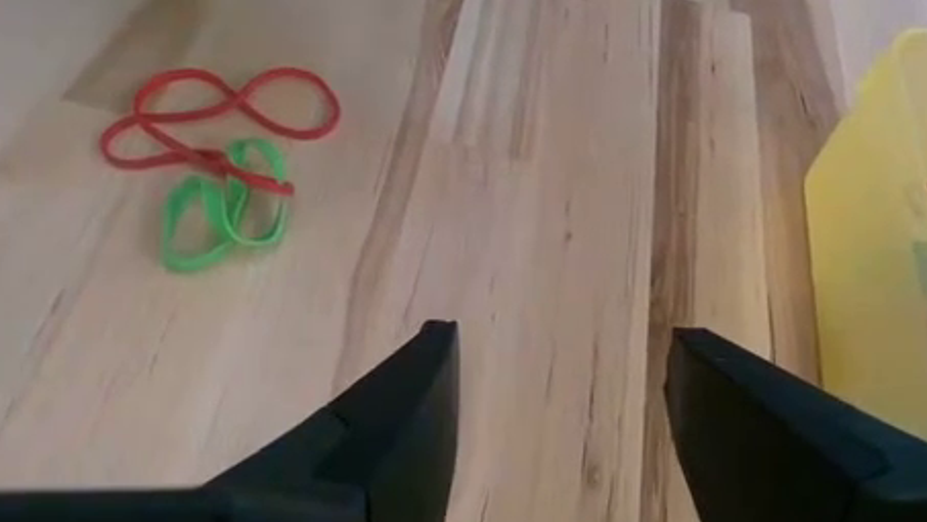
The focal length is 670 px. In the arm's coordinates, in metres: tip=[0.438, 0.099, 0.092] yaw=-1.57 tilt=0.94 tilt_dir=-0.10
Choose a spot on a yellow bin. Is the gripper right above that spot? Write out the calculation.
Yellow bin: at (885, 271)
Going straight down, the gripper lands at: (498, 477)
Offset right in the picture ≈ 0.110 m
Offset up in the picture ≈ 0.053 m
Picture right, in the arm's axes = (cos(yaw), sin(yaw)) = (cos(-1.57), sin(-1.57)) = (0.001, -1.000)
Picture up, in the arm's axes = (-sin(yaw), cos(yaw)) = (1.000, 0.001)
Move = offset right · picture right + offset up · picture up = 0.110 · (0.001, -1.000) + 0.053 · (1.000, 0.001) = (0.053, -0.110) m
Goal = tip + move = (0.438, 0.099) + (0.053, -0.110) = (0.491, -0.011) m
Distance to move = √(0.053² + (-0.110)²) = 0.122 m
Lined up (within 0.02 m)? 0.122 ≥ 0.02, so no
